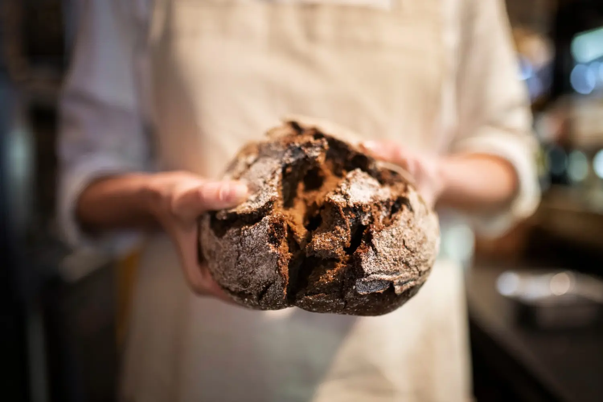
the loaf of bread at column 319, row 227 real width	195 mm
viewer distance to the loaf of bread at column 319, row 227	482 mm
